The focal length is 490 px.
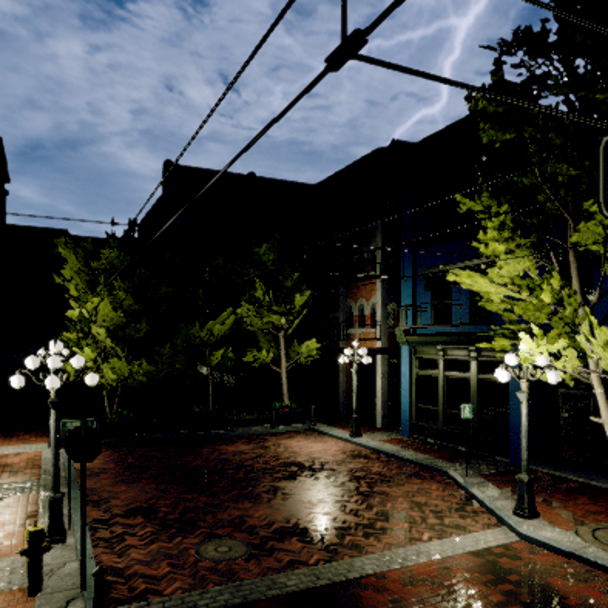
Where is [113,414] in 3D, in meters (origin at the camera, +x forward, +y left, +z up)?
(17.97, 7.32, -4.24)

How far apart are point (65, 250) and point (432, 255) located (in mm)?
13463

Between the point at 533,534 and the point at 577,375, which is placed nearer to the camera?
the point at 533,534

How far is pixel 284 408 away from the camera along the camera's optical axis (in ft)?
70.0

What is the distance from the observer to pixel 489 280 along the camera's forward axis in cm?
1063

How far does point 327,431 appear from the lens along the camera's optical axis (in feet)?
65.4

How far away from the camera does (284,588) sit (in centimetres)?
730

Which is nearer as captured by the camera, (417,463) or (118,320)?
(417,463)

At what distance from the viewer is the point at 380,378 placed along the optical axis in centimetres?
2135

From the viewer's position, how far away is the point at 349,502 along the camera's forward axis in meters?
11.5

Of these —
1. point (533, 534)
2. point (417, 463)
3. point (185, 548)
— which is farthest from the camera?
point (417, 463)

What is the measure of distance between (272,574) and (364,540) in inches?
89.0

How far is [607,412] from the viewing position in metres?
9.73

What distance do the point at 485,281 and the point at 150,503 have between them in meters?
9.01

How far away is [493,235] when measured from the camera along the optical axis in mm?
9466

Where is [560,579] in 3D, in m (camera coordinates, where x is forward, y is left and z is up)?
(7.98, -4.08, -4.45)

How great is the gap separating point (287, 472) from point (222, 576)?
645cm

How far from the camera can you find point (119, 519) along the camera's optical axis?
9978mm

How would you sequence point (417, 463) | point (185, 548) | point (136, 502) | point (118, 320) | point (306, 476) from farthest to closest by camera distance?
1. point (118, 320)
2. point (417, 463)
3. point (306, 476)
4. point (136, 502)
5. point (185, 548)

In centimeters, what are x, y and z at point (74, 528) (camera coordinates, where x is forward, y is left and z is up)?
(904, 453, -442)

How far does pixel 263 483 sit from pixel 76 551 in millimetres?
5656

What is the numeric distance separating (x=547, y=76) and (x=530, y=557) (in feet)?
29.6

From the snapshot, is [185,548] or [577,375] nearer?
[185,548]
